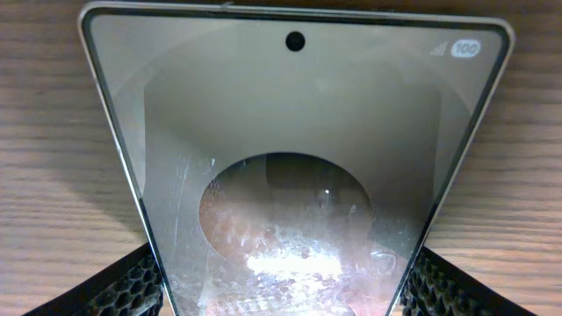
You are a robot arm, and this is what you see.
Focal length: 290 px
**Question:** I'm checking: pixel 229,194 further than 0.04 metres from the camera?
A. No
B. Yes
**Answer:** B.

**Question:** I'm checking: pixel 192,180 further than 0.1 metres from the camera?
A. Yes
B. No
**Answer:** B.

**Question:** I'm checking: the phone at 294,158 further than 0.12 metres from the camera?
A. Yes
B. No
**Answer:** B.

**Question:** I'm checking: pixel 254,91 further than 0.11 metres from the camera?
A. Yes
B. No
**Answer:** B.

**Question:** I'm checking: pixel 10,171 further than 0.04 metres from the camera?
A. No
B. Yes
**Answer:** B.

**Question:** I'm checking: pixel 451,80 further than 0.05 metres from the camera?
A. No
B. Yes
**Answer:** B.

